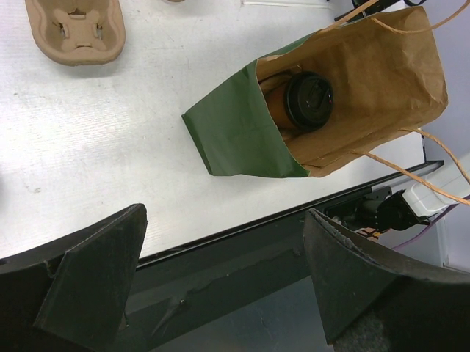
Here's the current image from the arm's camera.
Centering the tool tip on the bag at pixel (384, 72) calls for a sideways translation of 19.1 cm to the right.
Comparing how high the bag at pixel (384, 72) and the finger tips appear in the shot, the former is higher.
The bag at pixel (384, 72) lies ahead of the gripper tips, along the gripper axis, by 25.3 cm.
